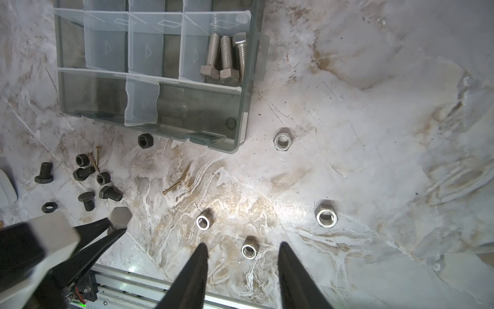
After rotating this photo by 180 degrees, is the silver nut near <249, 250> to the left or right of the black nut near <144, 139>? left
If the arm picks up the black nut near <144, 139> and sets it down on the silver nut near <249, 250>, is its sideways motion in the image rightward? yes
